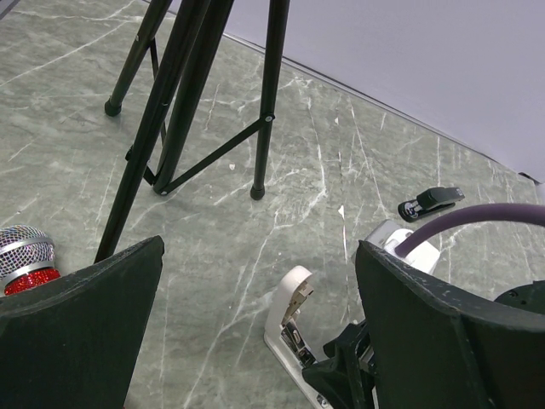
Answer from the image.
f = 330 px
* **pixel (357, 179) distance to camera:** 554 mm.
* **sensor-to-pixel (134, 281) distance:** 119 mm.
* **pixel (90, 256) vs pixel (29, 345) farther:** Pixel (90, 256).
